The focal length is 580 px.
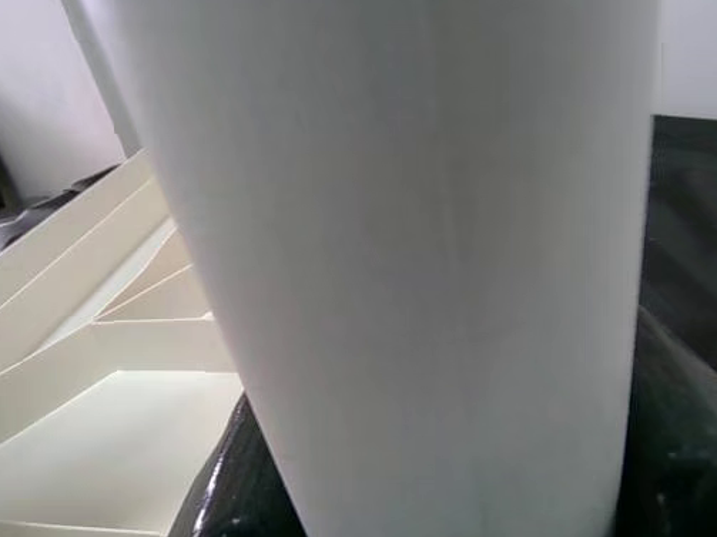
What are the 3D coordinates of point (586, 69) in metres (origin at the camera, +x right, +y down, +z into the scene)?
(0.018, -0.015, 0.044)

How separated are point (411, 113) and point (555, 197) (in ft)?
0.047

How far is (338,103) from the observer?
1.63 inches

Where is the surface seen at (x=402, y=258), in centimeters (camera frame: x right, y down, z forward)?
(0.4, -0.1, 4.7)

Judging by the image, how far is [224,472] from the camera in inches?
2.46

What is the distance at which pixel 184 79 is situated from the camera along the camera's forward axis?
0.044m

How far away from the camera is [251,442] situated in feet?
0.212

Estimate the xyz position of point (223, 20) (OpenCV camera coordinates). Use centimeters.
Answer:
(-0.9, -1.7, 4.0)

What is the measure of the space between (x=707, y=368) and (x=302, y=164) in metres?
0.052

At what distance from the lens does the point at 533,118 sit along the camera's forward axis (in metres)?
0.044

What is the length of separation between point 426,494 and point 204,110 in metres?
0.038

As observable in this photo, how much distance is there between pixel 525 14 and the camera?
0.131 feet

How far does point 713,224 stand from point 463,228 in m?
0.440

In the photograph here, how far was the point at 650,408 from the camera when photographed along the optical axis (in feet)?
0.191

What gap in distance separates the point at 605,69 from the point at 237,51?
2.8 centimetres

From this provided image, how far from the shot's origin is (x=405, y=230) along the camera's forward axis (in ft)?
0.150

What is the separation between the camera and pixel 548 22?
41 mm
